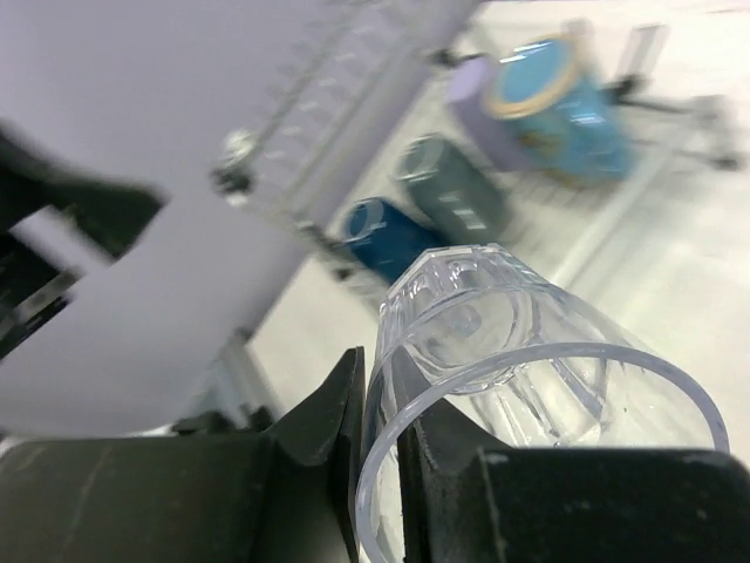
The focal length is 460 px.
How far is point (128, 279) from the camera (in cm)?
69.6
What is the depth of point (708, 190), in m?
0.40
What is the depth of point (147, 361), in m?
0.77
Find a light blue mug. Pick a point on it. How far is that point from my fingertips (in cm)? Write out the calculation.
Where the fingertips would meet: at (379, 344), depth: about 14.9 cm
Light blue mug: at (545, 94), depth: about 35.3 cm
Ahead = object depth - fingertip depth = 35.3 - 14.9 = 20.4 cm
Right of the fingertips: about 12.6 cm
Down from the fingertips: about -16.7 cm
Straight-line distance = sqrt(ahead^2 + right^2 + down^2) = sqrt(20.4^2 + 12.6^2 + (-16.7)^2) = 29.2 cm
